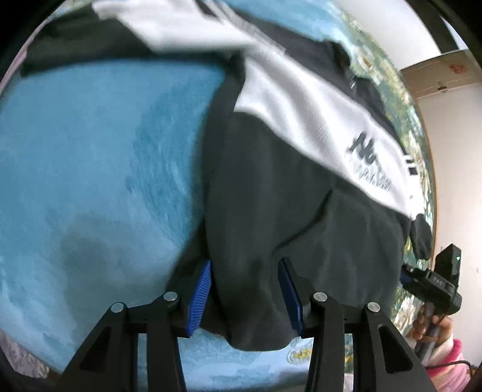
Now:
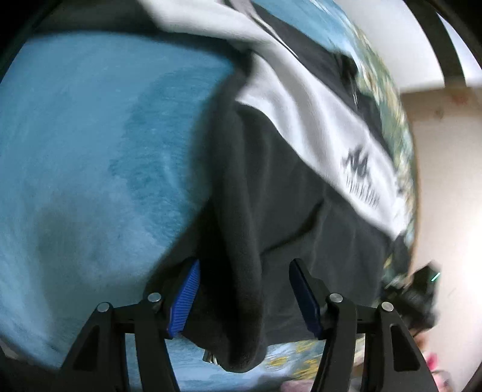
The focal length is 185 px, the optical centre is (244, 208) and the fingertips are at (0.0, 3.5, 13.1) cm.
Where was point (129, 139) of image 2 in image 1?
[139, 156]
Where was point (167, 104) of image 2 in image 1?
[169, 119]
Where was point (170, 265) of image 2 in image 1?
[185, 265]
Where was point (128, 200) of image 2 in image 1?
[144, 211]
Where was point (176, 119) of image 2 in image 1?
[179, 133]
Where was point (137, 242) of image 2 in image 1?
[156, 248]
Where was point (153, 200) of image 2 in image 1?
[168, 209]
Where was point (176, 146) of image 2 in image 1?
[183, 157]
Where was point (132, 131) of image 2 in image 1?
[141, 149]
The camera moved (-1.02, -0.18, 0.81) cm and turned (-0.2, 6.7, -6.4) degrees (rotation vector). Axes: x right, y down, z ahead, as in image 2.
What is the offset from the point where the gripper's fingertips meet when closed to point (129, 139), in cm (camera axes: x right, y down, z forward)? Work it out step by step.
In image 1: (139, 156)
Lens distortion: too large to triangulate
Estimated depth ≈ 11.3 cm
Right of the camera ≈ -8.6 cm
Down from the camera ≈ -5.2 cm
Offset = (right, down, depth) − fingertips = (-8.6, -5.2, 11.3) − (0.0, 3.5, 13.1) = (-8.6, -8.7, -1.8) cm
If I closed now, would that point be between the fingertips? no
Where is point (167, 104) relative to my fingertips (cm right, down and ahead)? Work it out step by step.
In image 1: (169, 119)
Lens distortion: too large to triangulate
Estimated depth ≈ 12.5 cm
Right of the camera ≈ -6.3 cm
Down from the camera ≈ -8.6 cm
Offset = (right, down, depth) − fingertips = (-6.3, -8.6, 12.5) − (0.0, 3.5, 13.1) = (-6.3, -12.1, -0.6) cm
If I closed now, would that point be between the fingertips? no
